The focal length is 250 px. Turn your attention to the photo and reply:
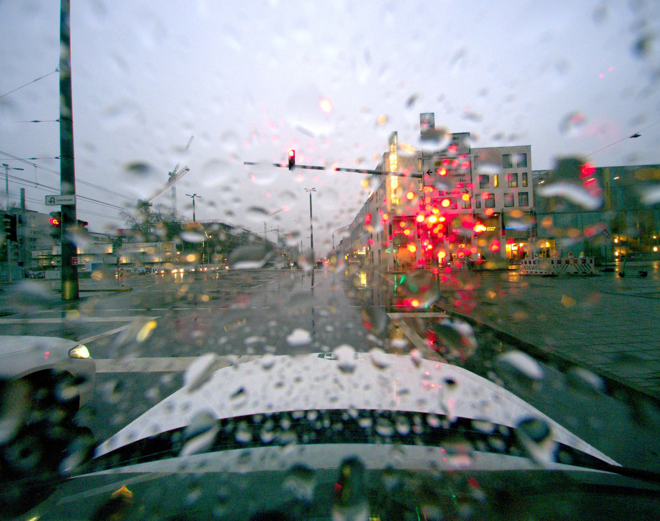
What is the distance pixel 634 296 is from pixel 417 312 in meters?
6.56

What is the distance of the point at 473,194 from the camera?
1044cm

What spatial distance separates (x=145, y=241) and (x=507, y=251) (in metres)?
98.6

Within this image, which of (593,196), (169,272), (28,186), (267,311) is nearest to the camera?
(267,311)

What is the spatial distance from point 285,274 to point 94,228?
29113 mm

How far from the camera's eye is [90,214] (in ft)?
34.3

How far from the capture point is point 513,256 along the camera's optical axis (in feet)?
156

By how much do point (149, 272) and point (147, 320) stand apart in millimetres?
72619

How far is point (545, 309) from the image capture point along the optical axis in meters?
6.37

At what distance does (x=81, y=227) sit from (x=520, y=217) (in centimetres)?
5965

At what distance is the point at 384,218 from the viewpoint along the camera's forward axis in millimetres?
47921

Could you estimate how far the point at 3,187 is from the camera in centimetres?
899

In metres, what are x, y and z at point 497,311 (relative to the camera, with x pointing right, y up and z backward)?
(4.24, -1.34, -6.42)

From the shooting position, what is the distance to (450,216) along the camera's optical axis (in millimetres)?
47296

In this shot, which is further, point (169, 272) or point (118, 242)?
point (169, 272)

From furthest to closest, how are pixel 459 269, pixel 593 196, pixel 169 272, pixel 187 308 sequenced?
pixel 169 272, pixel 593 196, pixel 459 269, pixel 187 308

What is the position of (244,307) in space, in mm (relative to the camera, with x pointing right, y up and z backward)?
(-2902, -1548, -7912)

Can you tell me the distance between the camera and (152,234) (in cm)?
7555

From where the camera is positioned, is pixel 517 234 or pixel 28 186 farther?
pixel 517 234

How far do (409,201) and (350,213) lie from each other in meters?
46.0

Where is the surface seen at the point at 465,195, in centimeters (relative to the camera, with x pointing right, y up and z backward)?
(552, 265, -1041)

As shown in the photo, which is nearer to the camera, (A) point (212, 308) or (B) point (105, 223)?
(A) point (212, 308)

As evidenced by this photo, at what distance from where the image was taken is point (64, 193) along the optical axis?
998 cm
